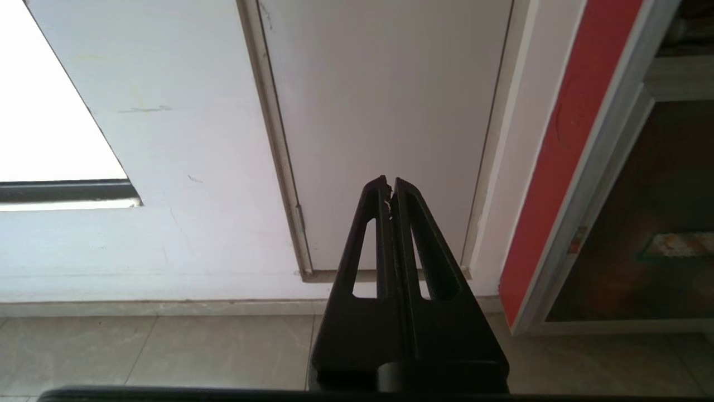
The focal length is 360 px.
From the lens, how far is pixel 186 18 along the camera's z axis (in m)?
0.706

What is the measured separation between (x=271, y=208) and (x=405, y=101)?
0.475 m

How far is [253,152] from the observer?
90.4 centimetres

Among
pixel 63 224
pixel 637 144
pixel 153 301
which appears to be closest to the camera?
pixel 637 144

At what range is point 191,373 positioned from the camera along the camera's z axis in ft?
3.931

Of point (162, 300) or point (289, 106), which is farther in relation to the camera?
point (162, 300)

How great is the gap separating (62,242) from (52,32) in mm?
721

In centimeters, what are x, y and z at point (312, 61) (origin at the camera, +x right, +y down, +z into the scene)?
(-9.8, -30.9, 78.0)

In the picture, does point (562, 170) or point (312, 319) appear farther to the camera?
point (312, 319)

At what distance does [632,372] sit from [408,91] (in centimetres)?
110.5

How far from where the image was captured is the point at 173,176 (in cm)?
96.4

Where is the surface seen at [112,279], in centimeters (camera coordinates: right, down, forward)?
(-88.0, 27.2, 128.0)

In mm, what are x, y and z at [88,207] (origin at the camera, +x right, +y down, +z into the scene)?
(-794, 13, 1054)

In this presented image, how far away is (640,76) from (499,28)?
0.274 m

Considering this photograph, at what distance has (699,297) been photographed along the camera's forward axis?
0.941 metres

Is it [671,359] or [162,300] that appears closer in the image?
[671,359]

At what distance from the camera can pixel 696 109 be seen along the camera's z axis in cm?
59.9

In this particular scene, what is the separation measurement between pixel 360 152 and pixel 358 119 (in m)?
0.091

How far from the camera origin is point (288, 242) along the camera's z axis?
1.121m

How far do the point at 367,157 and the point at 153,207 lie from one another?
2.112ft

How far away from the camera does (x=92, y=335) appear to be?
1.332 meters

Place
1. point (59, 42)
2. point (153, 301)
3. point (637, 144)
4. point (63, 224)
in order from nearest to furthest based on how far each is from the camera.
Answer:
point (637, 144) → point (59, 42) → point (63, 224) → point (153, 301)

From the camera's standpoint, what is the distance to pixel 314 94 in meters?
0.829
